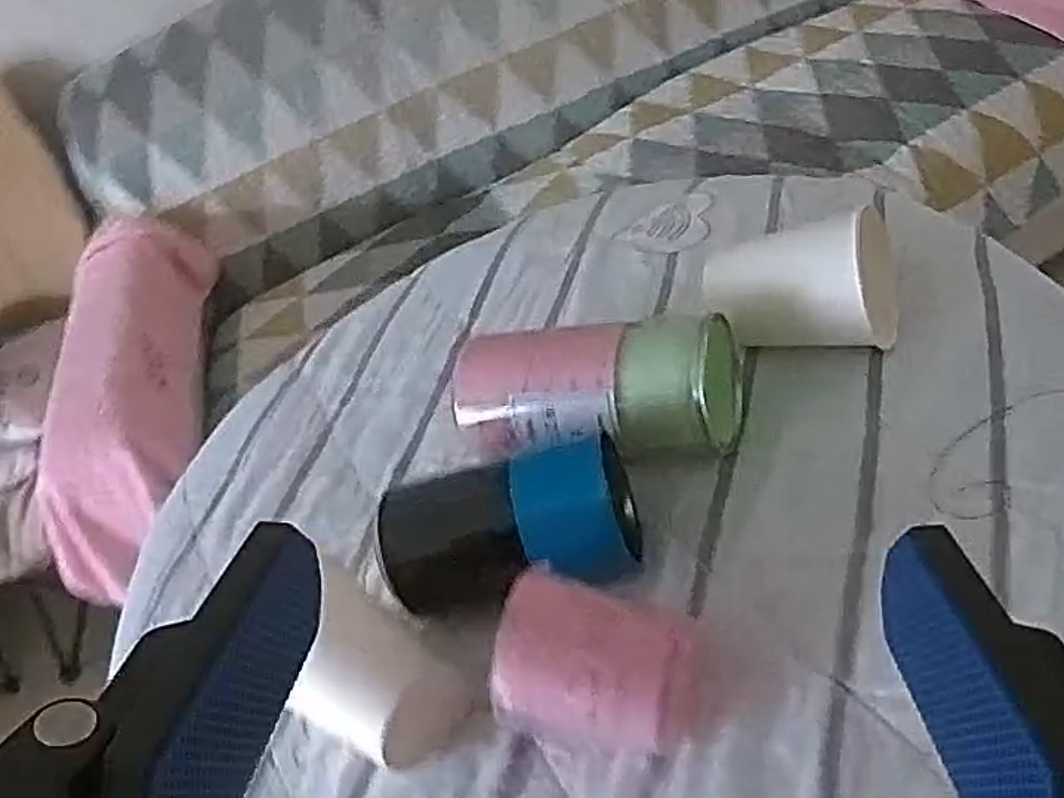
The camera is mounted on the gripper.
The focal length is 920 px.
### The arm sets a ruler down so it separates the white cup at (x=822, y=282) from the pink cup at (x=592, y=669). Which side of the ruler is the white cup at (x=822, y=282) on in the image, left or right?
[A] left
[B] right
[B]

### Should a gripper that must stay clear of the white cup at (x=822, y=282) avoid moving right from the pink cup at (x=592, y=669), as seen by the camera?
[A] yes
[B] no
[A]

### Turn the image upside down: which of the pink cup at (x=592, y=669) or the white cup at (x=822, y=282) would now appear lower?
[A] the pink cup
[B] the white cup
[B]

